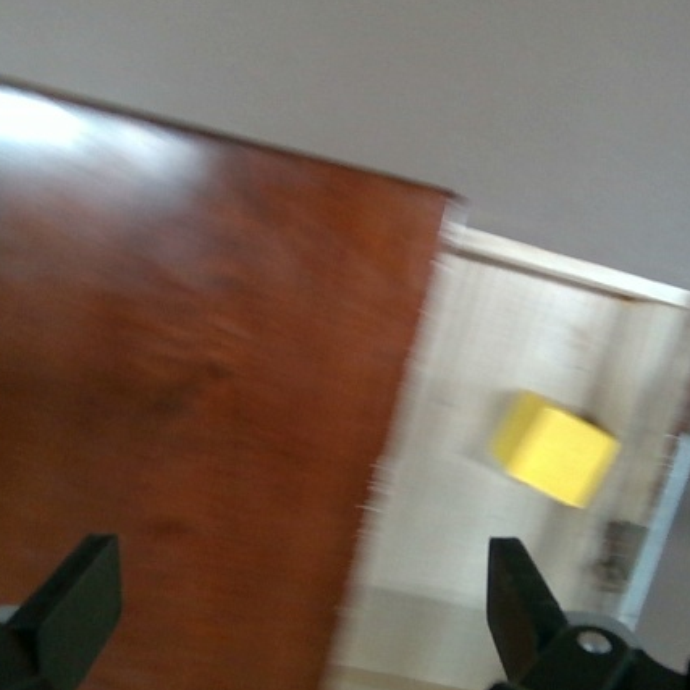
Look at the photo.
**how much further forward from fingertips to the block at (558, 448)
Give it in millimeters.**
233 mm

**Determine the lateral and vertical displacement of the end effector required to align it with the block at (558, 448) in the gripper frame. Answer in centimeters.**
Right: 14.8 cm and down: 3.2 cm

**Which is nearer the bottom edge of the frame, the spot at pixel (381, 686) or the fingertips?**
The spot at pixel (381, 686)

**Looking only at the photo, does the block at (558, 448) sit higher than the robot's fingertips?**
Yes

